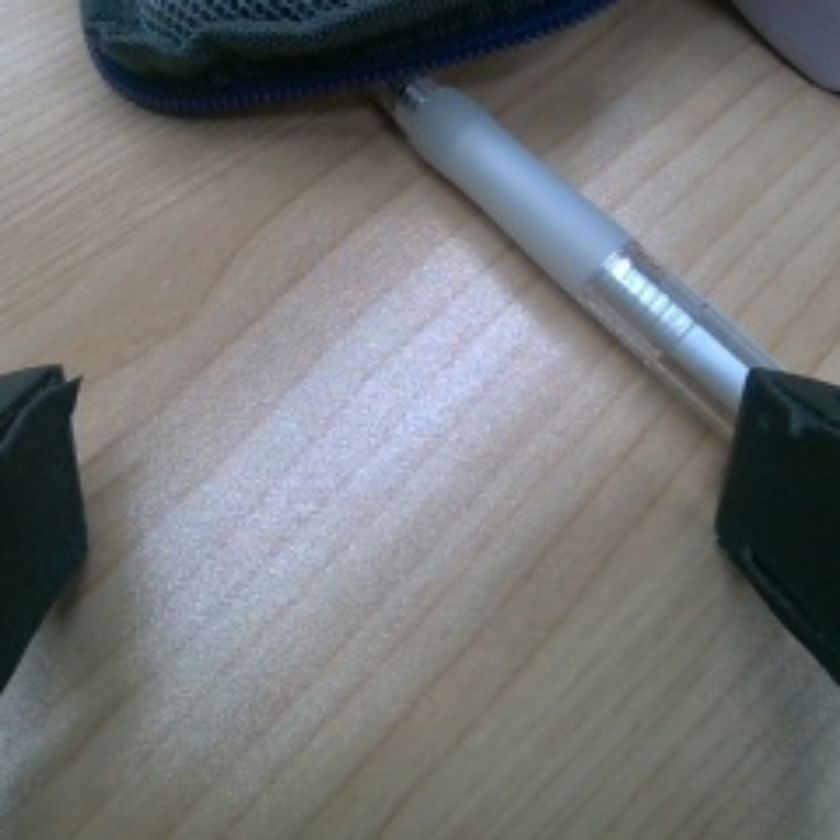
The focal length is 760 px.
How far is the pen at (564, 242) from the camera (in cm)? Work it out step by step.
True span ~ 1.1 cm
Edges: (544, 266), (597, 206)
Span in pixels = sqrt((597 - 544)**2 + (266 - 206)**2) = 80 px
Depth = focal length * true span / span in pixels = 760 * 1.1 / 80 = 10.5 cm
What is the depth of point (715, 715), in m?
0.091
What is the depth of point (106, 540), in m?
0.099
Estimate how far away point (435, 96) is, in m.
0.121
